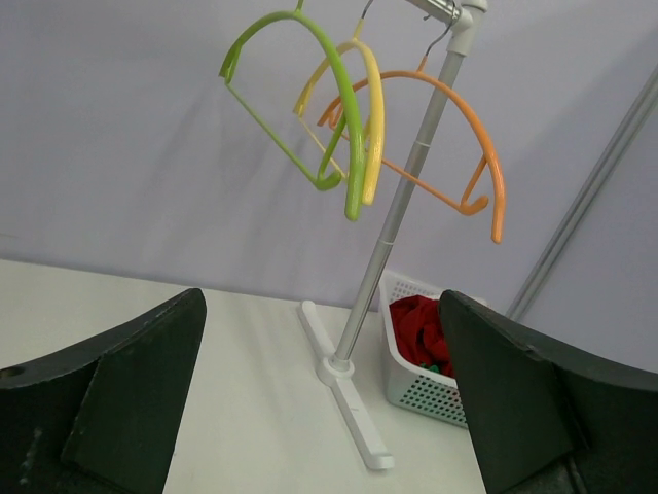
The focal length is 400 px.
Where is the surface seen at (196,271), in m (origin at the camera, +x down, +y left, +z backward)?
(0.038, 0.251, -0.753)

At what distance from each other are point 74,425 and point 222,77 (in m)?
0.630

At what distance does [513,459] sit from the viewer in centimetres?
9.3

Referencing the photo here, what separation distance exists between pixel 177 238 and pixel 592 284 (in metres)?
0.904

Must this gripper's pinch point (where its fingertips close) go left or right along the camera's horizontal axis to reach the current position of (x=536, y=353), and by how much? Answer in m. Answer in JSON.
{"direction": "right", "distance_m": 0.048}

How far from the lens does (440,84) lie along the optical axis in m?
0.433

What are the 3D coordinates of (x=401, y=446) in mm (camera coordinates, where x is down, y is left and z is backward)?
(282, -103, -577)

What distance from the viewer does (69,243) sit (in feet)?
2.160

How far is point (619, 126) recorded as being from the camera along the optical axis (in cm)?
89.8

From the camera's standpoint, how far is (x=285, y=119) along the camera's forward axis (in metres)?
0.673

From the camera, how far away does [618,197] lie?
0.896 meters

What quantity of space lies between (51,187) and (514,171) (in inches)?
34.48

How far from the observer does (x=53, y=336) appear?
0.533 meters

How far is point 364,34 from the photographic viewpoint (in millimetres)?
648

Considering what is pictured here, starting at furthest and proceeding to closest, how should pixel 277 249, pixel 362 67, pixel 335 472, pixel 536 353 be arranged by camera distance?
pixel 277 249
pixel 362 67
pixel 335 472
pixel 536 353

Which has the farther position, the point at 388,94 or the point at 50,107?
the point at 388,94

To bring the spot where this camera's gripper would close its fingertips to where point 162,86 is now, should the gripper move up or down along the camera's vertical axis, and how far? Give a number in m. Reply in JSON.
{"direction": "up", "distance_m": 0.265}

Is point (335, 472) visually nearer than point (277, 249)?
Yes

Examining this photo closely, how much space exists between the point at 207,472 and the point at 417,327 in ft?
1.190

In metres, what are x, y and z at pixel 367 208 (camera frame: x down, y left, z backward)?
(-0.085, -0.074, -0.802)

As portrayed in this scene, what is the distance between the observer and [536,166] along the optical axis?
0.884 metres

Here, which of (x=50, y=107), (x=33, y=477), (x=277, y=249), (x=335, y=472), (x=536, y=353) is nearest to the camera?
(x=33, y=477)

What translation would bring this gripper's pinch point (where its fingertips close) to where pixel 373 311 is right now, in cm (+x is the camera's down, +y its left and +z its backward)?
(11.9, -10.1, -77.1)

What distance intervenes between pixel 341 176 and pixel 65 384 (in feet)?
0.833

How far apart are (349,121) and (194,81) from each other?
16.77 inches

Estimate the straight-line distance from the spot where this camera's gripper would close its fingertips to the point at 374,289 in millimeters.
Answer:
453
